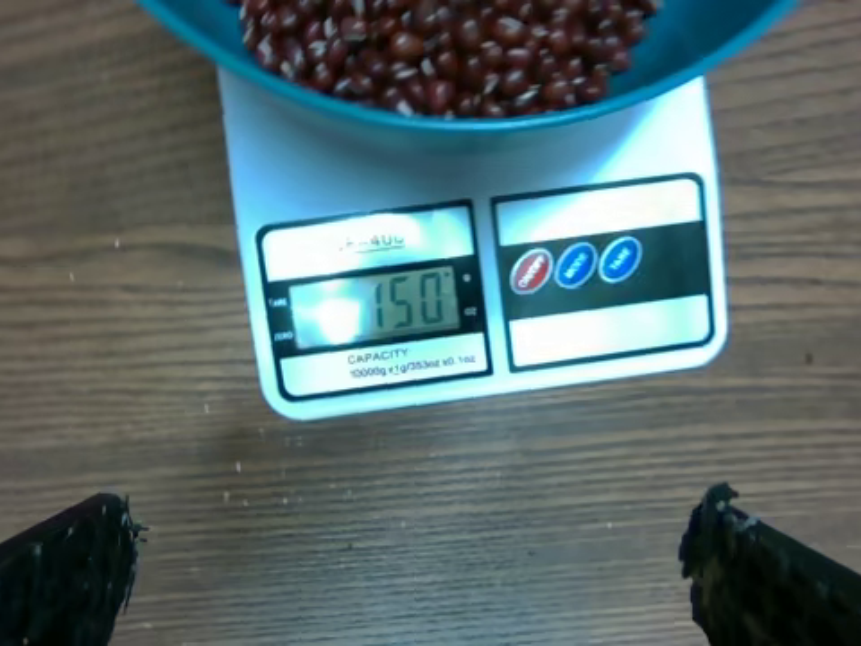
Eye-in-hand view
- How far is the display @ (377, 305) beyond where the jaws currently end, along the gripper axis? Use metres. No need to be exact.
= 0.10
- Is the white scale @ (485, 266) less than 0.15 m away from the gripper tips or not? Answer yes or no.
= Yes.
- which way to nudge the arm for the display @ (377, 305), left or right
= left
